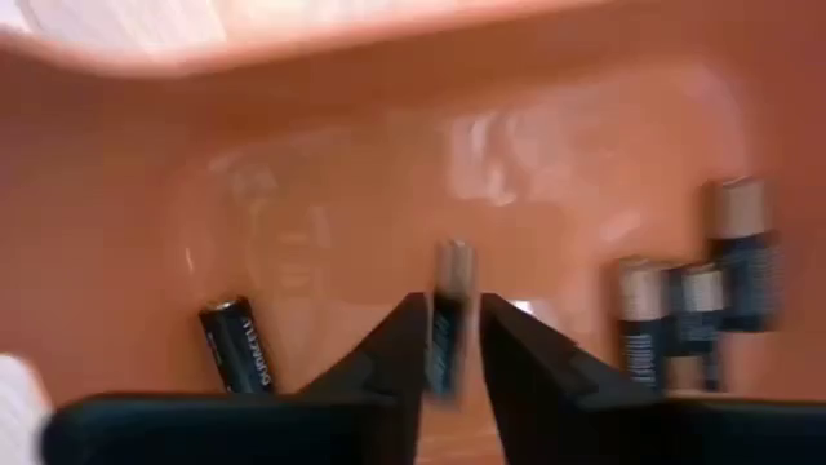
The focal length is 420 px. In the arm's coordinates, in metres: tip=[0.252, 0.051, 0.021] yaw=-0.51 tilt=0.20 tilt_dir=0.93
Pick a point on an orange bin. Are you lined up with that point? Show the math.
Orange bin: pixel (265, 173)
Spot straight below the gripper: (444, 275)
Offset right in the image: about -0.058 m
Offset up in the image: about 0.034 m
Image right, in the arm's axes = (cos(yaw), sin(yaw)) = (cos(-0.51), sin(-0.51)) = (0.873, -0.488)
Image up, in the arm's axes = (-sin(yaw), cos(yaw)) = (0.488, 0.873)
Move = offset right * image right + offset up * image up = -0.058 * (0.873, -0.488) + 0.034 * (0.488, 0.873) = (-0.034, 0.058) m
Target = tip + move = (0.252, 0.051) + (-0.034, 0.058) = (0.218, 0.109) m
Length of the move = sqrt((-0.034)^2 + 0.058^2) = 0.067 m
Lined up (within 0.02 m)? 0.067 >= 0.02, so no
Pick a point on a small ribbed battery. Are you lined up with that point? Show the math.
Small ribbed battery: pixel (227, 322)
Spot straight below the gripper: (444, 275)
Offset right in the image: about -0.071 m
Offset up in the image: about -0.013 m
Image right, in the arm's axes = (cos(yaw), sin(yaw)) = (cos(-0.51), sin(-0.51)) = (0.873, -0.488)
Image up, in the arm's axes = (-sin(yaw), cos(yaw)) = (0.488, 0.873)
Move = offset right * image right + offset up * image up = -0.071 * (0.873, -0.488) + (-0.013) * (0.488, 0.873) = (-0.068, 0.023) m
Target = tip + move = (0.252, 0.051) + (-0.068, 0.023) = (0.184, 0.074) m
Length of the move = sqrt((-0.068)^2 + 0.023^2) = 0.072 m
Lined up (within 0.02 m)? 0.072 >= 0.02, so no
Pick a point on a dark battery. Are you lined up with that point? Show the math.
Dark battery: pixel (741, 233)
Spot straight below the gripper: (444, 275)
Offset right in the image: about 0.093 m
Offset up in the image: about 0.016 m
Image right, in the arm's axes = (cos(yaw), sin(yaw)) = (cos(-0.51), sin(-0.51)) = (0.873, -0.488)
Image up, in the arm's axes = (-sin(yaw), cos(yaw)) = (0.488, 0.873)
Move = offset right * image right + offset up * image up = 0.093 * (0.873, -0.488) + 0.016 * (0.488, 0.873) = (0.089, -0.031) m
Target = tip + move = (0.252, 0.051) + (0.089, -0.031) = (0.341, 0.020) m
Length of the move = sqrt(0.089^2 + (-0.031)^2) = 0.094 m
Lined up (within 0.02 m)? 0.094 >= 0.02, so no
